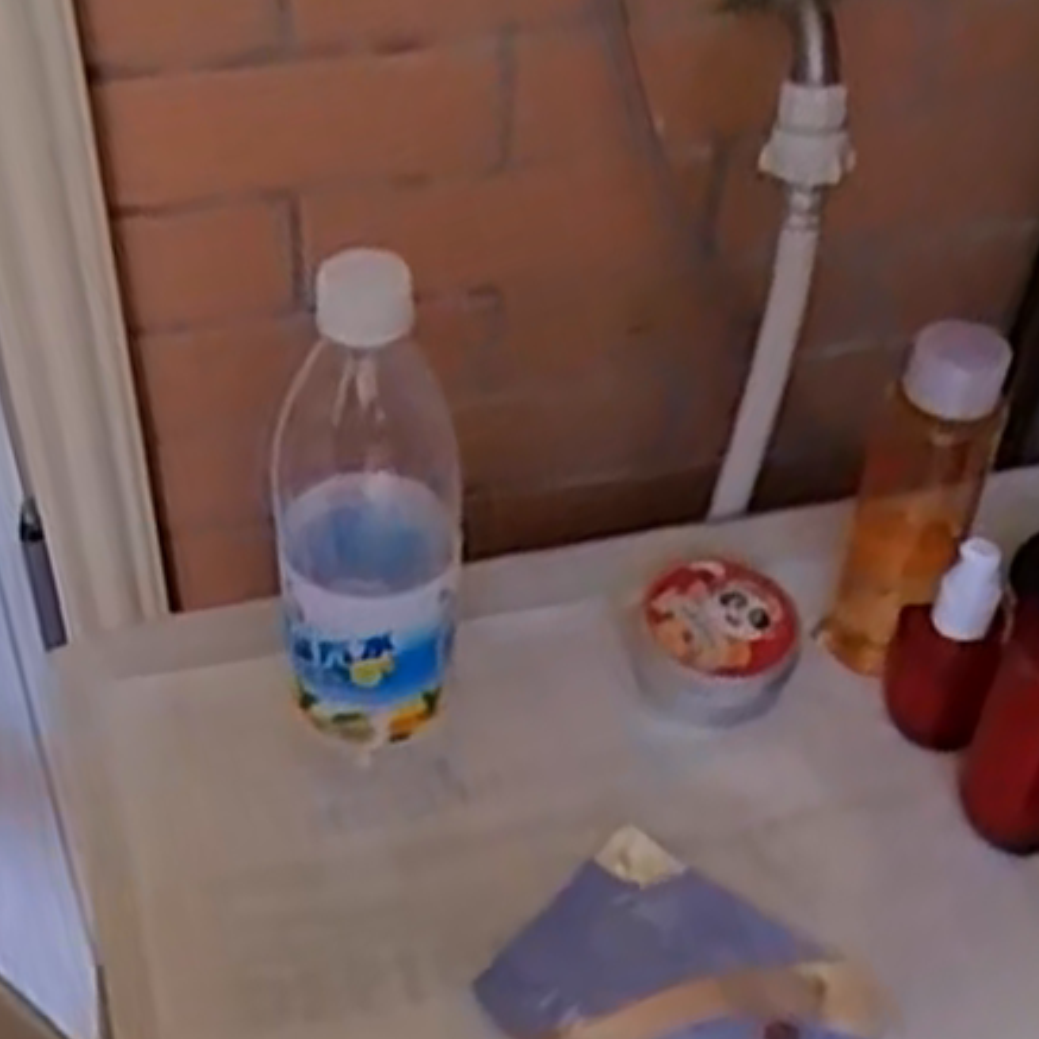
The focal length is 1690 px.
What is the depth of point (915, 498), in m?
0.664
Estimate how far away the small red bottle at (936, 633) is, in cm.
67.5
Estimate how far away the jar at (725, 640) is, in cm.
72.6
